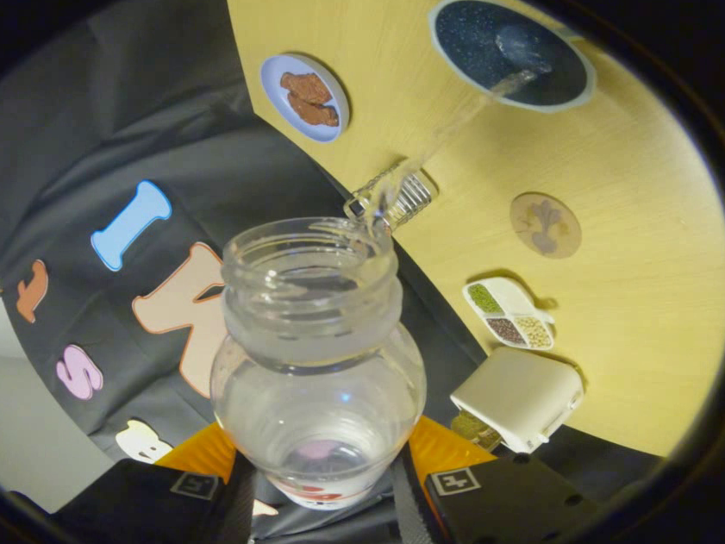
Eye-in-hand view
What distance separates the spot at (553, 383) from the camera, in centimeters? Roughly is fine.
31 cm
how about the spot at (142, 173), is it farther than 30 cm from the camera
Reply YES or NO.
YES
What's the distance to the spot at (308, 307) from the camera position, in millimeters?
63 mm
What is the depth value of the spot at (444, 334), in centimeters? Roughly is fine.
69 cm
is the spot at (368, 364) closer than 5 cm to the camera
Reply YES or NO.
NO
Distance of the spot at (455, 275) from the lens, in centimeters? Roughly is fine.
49 cm
